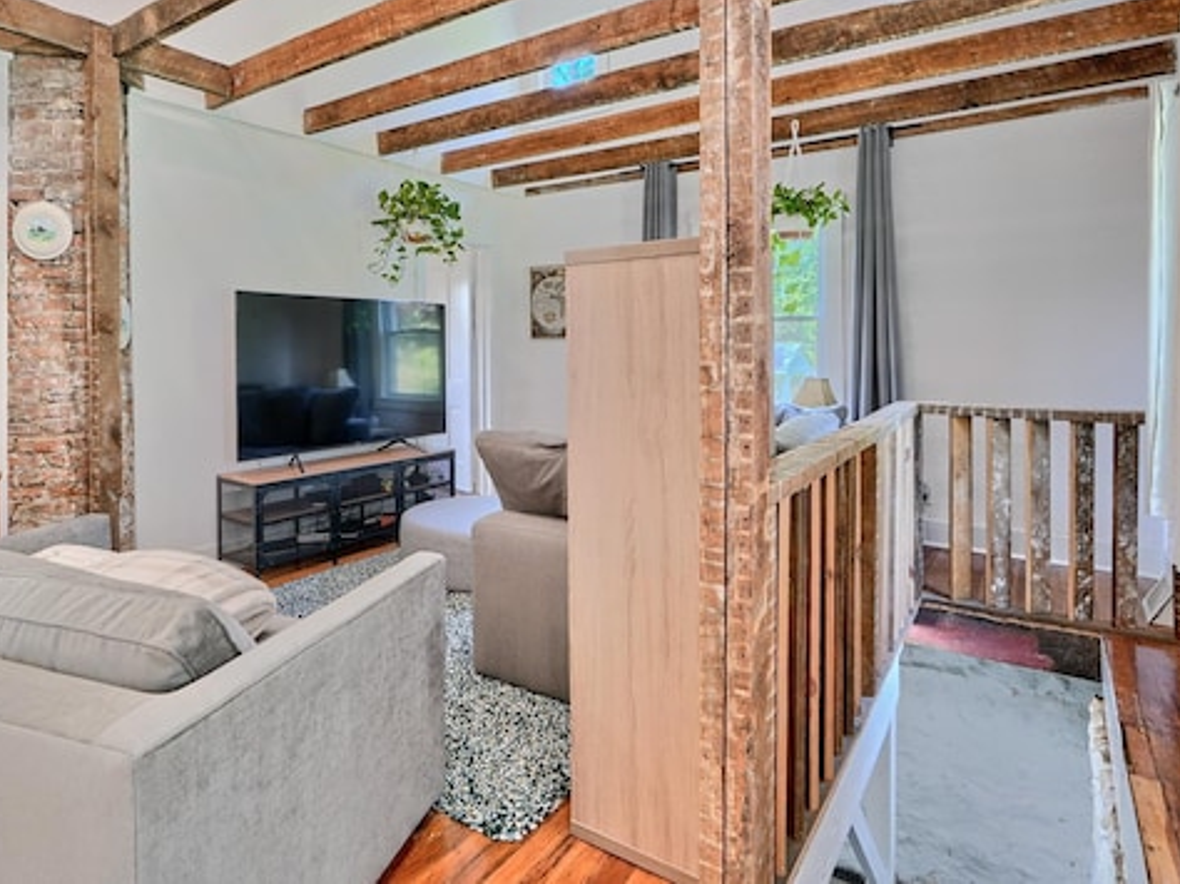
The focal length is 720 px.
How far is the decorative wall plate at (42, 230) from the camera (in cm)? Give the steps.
Opposite edges: (10, 230), (74, 230)
Actual size ≈ 28.8 cm
Apparent size = 74 − 10 = 64 px
Depth = focal length × actual size ÷ apparent size = 720 × 28.8 ÷ 64 = 324.0 cm
